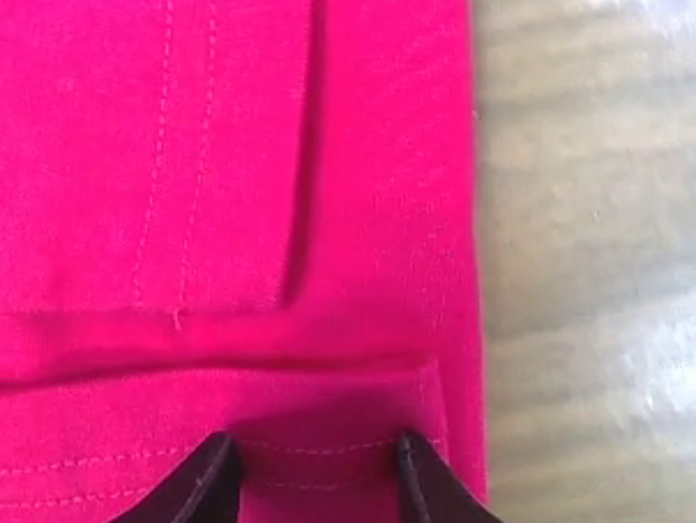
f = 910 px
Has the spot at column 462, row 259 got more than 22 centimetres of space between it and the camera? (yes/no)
No.

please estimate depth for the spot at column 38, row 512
15.4 centimetres.

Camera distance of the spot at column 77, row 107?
14.1 centimetres.

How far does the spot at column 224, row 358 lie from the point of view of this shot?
14.6 centimetres.

